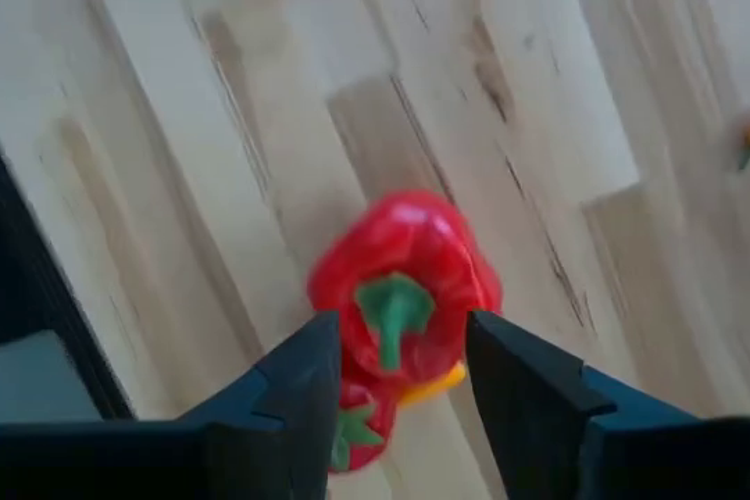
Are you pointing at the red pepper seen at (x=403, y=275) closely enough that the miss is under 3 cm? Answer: yes
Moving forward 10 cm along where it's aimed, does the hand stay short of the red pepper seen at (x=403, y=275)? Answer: no
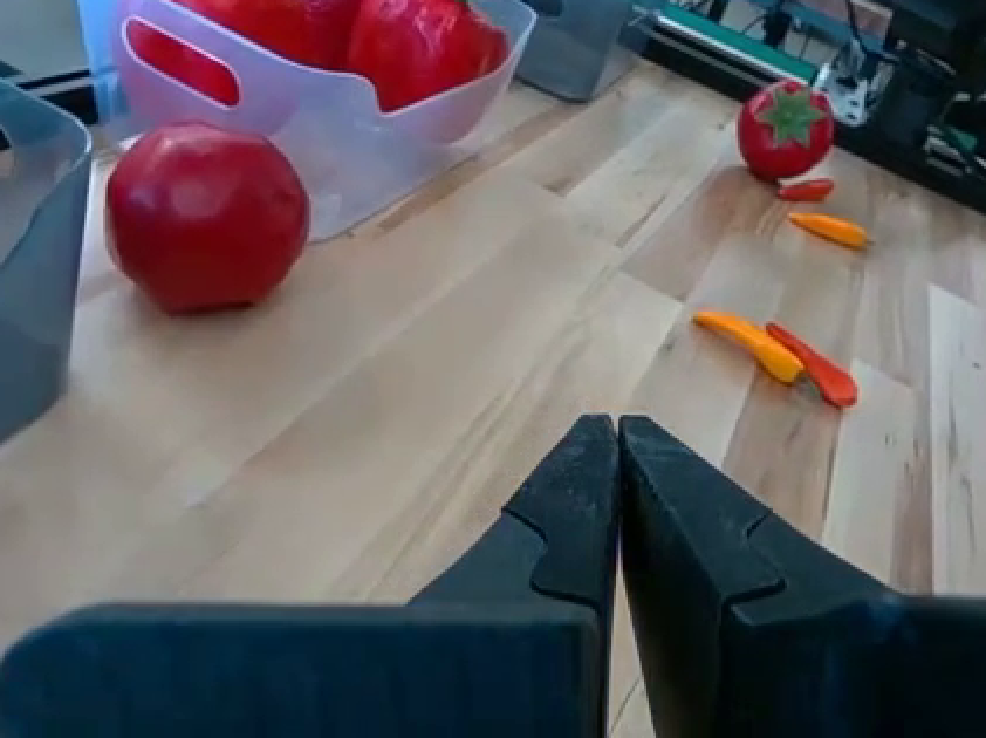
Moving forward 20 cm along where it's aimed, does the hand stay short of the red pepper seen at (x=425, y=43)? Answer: yes
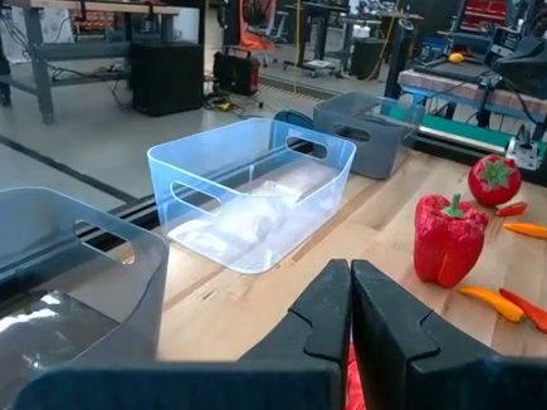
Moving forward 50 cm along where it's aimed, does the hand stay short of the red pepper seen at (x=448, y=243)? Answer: no
